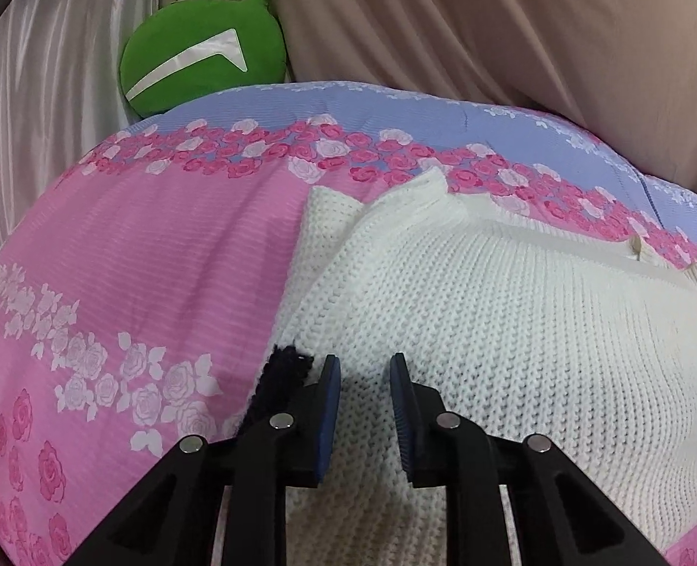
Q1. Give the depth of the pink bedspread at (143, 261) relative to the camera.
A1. around 18.2 cm

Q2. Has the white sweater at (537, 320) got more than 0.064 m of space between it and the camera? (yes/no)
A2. yes

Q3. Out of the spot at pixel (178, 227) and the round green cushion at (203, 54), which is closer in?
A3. the spot at pixel (178, 227)

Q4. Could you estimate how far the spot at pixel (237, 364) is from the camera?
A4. around 13.8 cm

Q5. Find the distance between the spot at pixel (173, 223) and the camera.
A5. around 20.9 cm

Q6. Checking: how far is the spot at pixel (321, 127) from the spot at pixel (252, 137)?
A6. around 8.0 cm

